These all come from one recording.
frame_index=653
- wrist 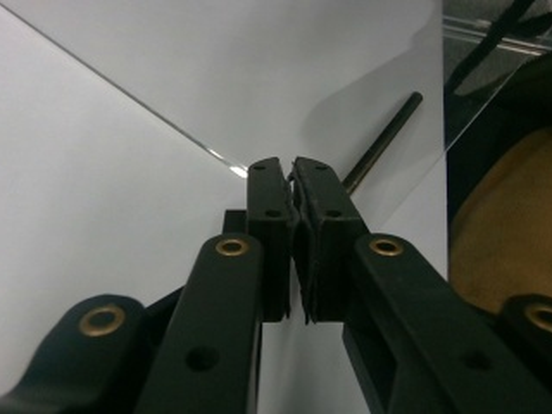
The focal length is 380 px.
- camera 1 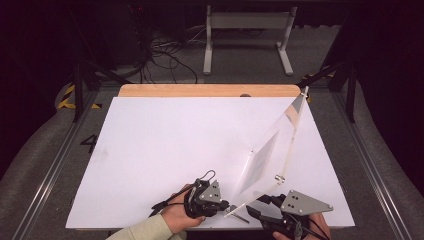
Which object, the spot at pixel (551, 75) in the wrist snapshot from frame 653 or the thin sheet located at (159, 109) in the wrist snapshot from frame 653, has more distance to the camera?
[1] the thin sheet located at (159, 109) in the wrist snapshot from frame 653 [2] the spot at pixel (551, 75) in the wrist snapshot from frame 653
2
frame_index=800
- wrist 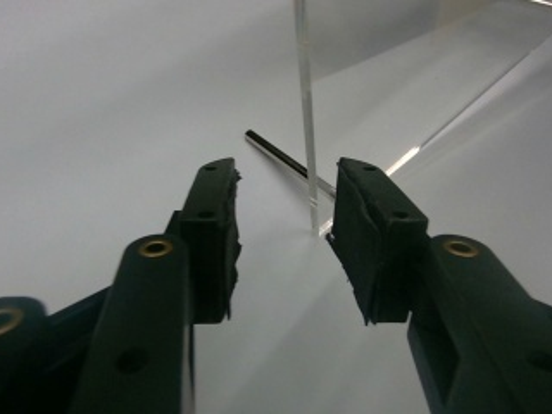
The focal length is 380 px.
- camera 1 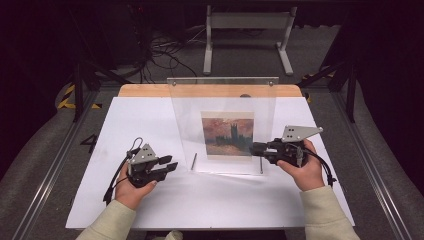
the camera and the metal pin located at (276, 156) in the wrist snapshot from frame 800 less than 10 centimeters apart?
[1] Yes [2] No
2
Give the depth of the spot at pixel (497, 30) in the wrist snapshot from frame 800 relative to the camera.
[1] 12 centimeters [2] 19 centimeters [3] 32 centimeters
3
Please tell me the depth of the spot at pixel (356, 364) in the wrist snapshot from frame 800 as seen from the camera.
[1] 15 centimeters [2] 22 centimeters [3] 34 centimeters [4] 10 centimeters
1
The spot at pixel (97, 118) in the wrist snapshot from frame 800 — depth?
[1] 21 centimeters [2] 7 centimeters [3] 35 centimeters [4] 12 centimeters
1
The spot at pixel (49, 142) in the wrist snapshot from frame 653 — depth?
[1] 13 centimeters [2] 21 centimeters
1
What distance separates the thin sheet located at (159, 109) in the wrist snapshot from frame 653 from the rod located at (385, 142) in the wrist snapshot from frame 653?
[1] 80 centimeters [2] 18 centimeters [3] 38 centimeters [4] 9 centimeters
4
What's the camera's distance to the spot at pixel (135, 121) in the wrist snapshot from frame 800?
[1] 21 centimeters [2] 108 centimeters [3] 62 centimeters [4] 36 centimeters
1
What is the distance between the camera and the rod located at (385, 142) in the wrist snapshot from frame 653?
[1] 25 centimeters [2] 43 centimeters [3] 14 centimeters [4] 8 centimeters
3
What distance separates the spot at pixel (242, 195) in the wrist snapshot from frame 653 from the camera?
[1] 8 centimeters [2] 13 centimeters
2
